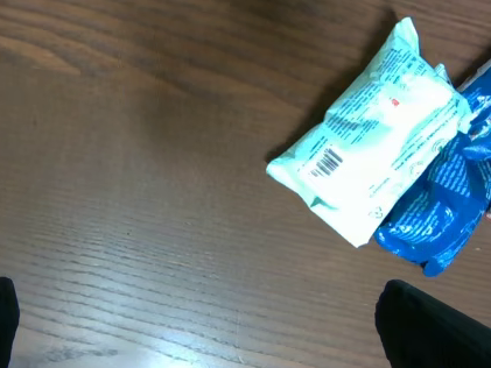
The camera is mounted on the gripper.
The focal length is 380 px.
To be in line with the barcode at column 330, row 160, the fingertips should slide 86 mm right.
In the gripper's forward direction, the gap from the tips to the barcode at column 330, row 160 measures 147 mm.
